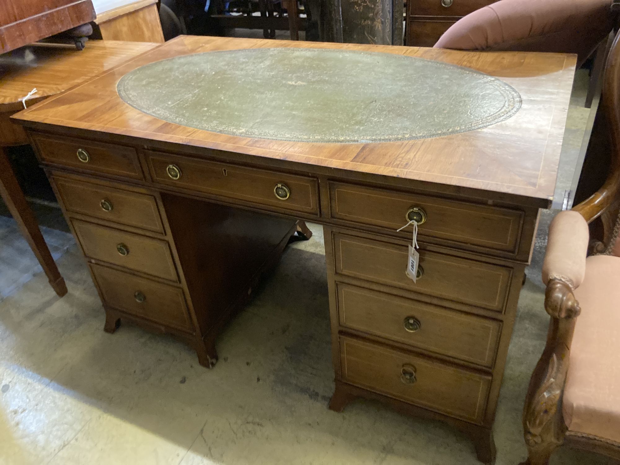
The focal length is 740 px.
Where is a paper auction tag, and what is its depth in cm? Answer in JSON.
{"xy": [412, 253], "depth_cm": 151.0}
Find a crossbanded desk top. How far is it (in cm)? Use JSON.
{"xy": [424, 161], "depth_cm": 143.1}
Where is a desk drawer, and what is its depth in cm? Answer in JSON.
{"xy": [436, 212], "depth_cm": 144.1}
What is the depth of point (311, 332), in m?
2.228
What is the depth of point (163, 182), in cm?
173.2
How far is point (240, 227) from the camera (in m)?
2.174
